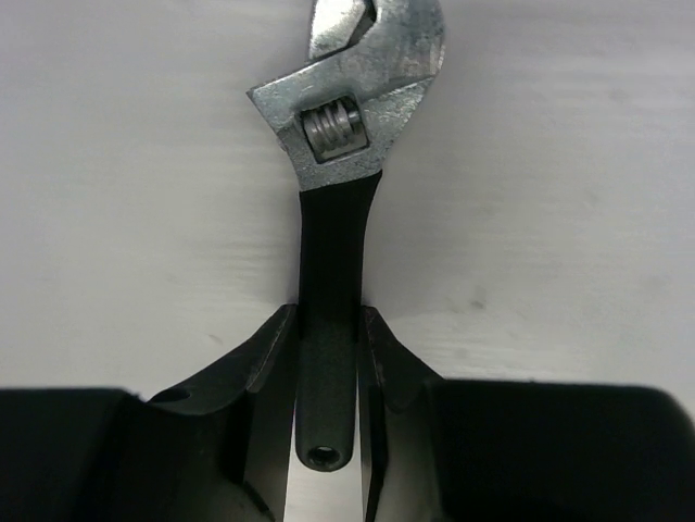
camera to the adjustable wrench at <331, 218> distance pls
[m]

0.119 m.

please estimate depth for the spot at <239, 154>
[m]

0.122 m.

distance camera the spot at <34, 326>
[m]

0.153 m.

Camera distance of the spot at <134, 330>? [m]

0.153 m.

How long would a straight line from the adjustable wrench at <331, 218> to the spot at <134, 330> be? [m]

0.088 m.

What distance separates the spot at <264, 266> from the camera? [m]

0.140 m.

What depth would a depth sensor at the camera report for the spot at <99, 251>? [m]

0.138 m.

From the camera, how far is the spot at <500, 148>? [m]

0.120 m.

